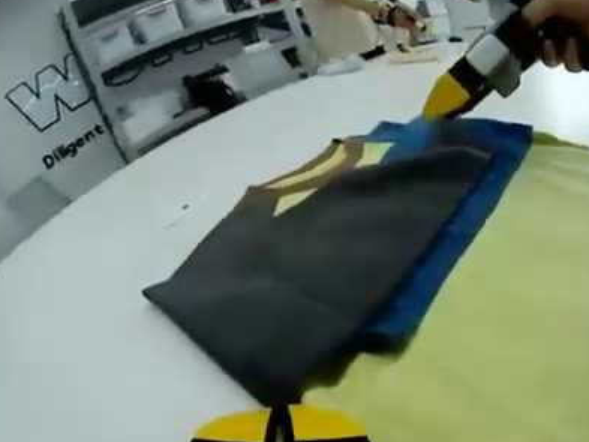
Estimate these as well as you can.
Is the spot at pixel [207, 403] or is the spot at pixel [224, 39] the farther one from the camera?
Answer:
the spot at pixel [224, 39]
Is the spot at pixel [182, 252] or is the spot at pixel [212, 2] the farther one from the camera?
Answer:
the spot at pixel [212, 2]
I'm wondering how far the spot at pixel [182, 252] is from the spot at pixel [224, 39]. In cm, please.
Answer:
282.5cm
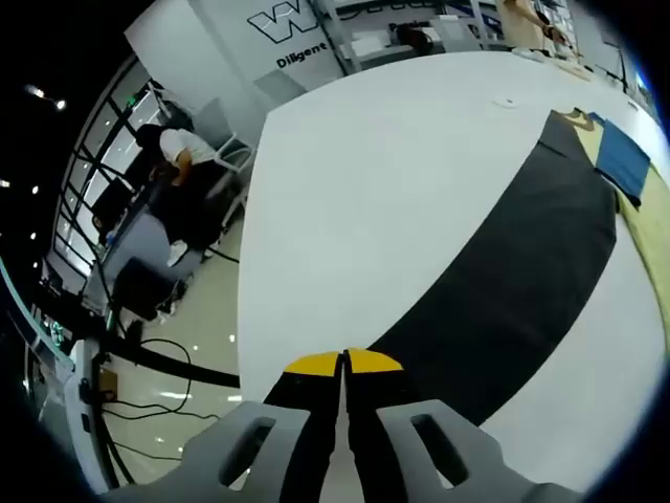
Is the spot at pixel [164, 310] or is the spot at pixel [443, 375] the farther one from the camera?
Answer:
the spot at pixel [164, 310]
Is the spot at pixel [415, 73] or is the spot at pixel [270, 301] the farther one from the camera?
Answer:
the spot at pixel [415, 73]
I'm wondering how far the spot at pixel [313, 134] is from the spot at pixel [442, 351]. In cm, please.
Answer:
39.2cm
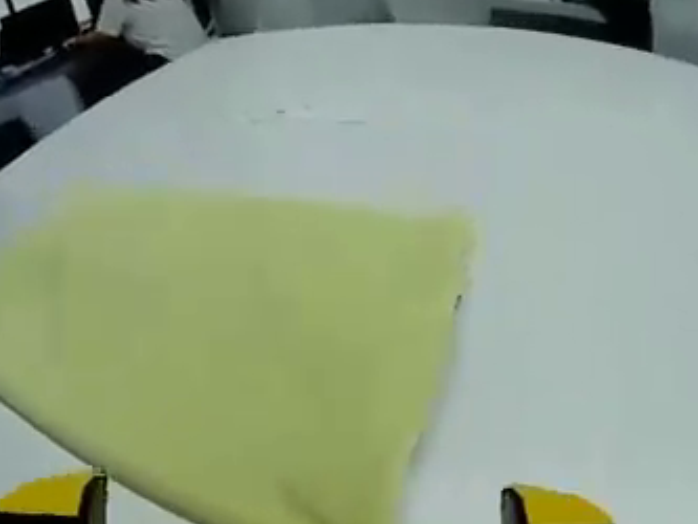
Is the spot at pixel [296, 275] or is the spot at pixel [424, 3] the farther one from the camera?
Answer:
the spot at pixel [424, 3]
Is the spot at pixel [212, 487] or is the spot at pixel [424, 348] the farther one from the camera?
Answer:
the spot at pixel [424, 348]
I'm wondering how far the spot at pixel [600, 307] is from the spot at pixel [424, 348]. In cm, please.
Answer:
11.0cm
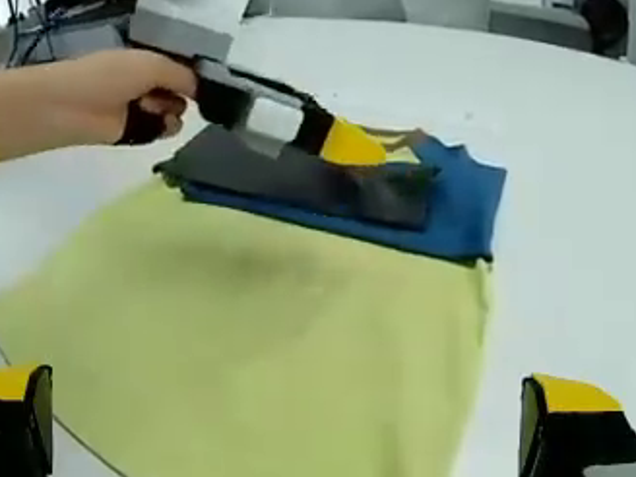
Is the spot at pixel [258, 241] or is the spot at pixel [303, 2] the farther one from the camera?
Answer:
the spot at pixel [303, 2]
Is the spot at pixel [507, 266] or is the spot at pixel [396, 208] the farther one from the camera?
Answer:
the spot at pixel [396, 208]
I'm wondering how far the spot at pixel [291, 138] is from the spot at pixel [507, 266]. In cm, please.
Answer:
19.5cm
